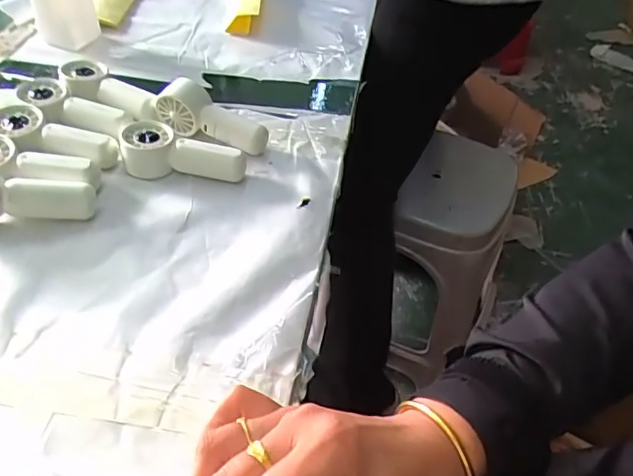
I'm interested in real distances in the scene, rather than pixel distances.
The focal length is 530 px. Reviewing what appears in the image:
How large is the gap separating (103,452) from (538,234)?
141.6cm

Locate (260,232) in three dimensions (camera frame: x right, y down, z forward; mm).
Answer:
(-47, -4, 441)

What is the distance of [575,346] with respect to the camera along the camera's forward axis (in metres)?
0.309

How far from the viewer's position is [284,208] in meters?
0.463

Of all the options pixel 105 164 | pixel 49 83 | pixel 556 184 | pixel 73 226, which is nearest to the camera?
pixel 73 226

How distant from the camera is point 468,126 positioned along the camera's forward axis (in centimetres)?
141.0

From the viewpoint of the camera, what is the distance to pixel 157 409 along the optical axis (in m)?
0.330

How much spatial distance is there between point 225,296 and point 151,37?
45.9 cm

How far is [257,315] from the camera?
384mm

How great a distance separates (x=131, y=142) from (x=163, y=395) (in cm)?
23.5

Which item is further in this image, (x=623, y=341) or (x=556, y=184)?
(x=556, y=184)

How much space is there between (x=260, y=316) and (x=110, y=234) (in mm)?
144

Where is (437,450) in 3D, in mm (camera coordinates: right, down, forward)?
(61, 108, 269)

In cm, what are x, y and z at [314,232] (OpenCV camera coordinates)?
(-0.1, -0.5, 44.4)

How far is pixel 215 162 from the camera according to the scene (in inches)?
18.67

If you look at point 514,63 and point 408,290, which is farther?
point 514,63

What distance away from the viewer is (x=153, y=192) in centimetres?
46.8

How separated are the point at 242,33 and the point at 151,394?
519 millimetres

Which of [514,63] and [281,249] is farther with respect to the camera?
[514,63]

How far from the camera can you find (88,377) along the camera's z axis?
34.1 centimetres

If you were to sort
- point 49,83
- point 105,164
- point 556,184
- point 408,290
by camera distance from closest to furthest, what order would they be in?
1. point 105,164
2. point 49,83
3. point 408,290
4. point 556,184

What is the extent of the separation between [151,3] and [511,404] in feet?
2.303

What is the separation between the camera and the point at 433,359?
1.055 metres
